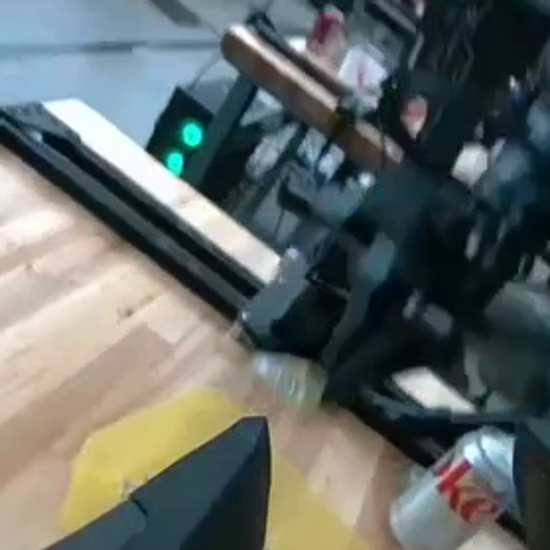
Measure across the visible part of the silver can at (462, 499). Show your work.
Actual span ≈ 6.1 cm
Endpoints: (432, 466), (484, 523)
Span in pixels = √((484 - 432)² + (523 - 466)²) = 77 px
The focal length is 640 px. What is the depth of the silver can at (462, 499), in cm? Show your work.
Depth = focal length × actual span / span in pixels = 640 × 6.1 / 77 = 50.7 cm
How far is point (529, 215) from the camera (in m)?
0.36
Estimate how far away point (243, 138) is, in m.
2.05
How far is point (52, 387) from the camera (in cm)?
46.5
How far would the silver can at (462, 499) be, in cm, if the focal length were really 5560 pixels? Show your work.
Depth = focal length × actual span / span in pixels = 5560 × 6.1 / 77 = 440.5 cm
